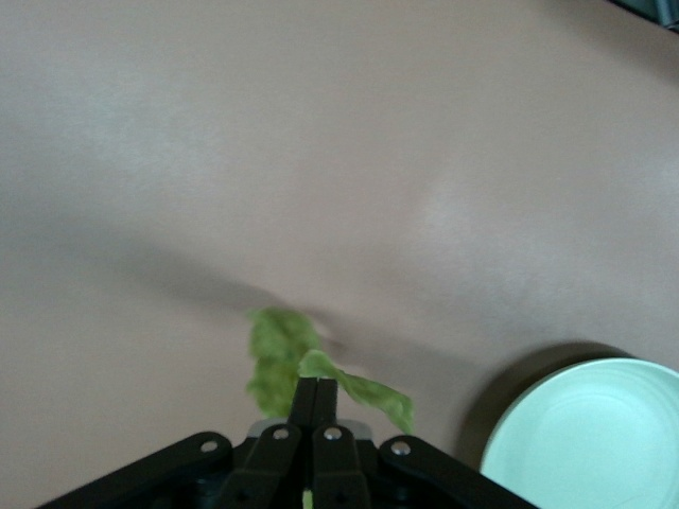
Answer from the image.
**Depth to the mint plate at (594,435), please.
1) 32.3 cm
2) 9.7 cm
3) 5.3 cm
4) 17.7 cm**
1) 32.3 cm

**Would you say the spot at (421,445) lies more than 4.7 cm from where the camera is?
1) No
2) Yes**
2) Yes

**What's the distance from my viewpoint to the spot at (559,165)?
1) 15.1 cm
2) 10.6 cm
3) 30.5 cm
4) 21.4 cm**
3) 30.5 cm

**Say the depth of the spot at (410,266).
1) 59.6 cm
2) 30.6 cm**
2) 30.6 cm

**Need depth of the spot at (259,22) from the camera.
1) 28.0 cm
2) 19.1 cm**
1) 28.0 cm

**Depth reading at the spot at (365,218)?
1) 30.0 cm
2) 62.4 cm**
1) 30.0 cm

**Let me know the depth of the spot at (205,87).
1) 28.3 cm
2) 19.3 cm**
1) 28.3 cm

